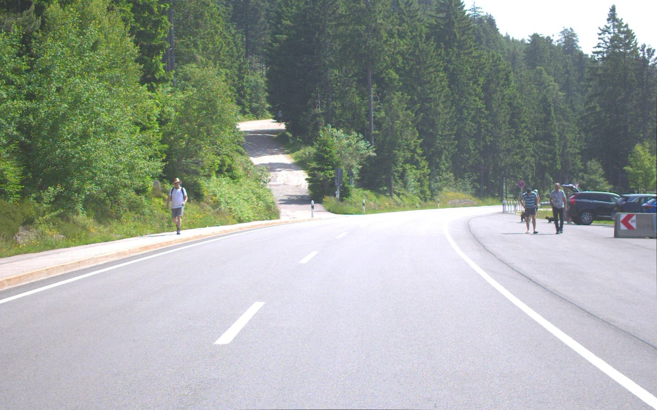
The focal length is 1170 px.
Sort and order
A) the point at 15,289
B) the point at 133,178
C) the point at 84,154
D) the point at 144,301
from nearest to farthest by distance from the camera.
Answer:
the point at 144,301
the point at 15,289
the point at 84,154
the point at 133,178

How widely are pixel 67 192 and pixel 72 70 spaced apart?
3.89 meters

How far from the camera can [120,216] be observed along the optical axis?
125 ft

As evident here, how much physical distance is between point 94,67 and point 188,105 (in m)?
20.4

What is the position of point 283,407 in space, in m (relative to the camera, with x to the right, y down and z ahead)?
(-0.29, 1.41, 8.03)

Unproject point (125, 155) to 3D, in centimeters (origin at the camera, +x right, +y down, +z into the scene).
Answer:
(-630, -140, 3679)

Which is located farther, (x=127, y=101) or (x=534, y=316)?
(x=127, y=101)

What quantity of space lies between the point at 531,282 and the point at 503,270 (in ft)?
9.16

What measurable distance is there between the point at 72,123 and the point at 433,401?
26.2m

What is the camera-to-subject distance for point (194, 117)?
54015 mm

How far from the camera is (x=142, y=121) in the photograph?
39.2 metres

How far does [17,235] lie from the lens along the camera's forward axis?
2857 cm

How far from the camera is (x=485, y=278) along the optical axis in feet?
65.6

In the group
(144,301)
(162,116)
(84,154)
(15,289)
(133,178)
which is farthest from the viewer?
(162,116)

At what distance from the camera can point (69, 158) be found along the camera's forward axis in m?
33.7

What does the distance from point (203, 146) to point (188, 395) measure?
45474 millimetres

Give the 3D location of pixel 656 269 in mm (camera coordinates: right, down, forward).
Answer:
(6404, 1319, 22742)

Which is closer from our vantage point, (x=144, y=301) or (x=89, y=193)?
(x=144, y=301)

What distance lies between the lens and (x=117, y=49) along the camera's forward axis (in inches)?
1369

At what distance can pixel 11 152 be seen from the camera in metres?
30.9

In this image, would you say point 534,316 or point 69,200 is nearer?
point 534,316

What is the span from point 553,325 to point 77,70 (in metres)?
22.5

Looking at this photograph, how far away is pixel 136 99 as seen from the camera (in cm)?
3958
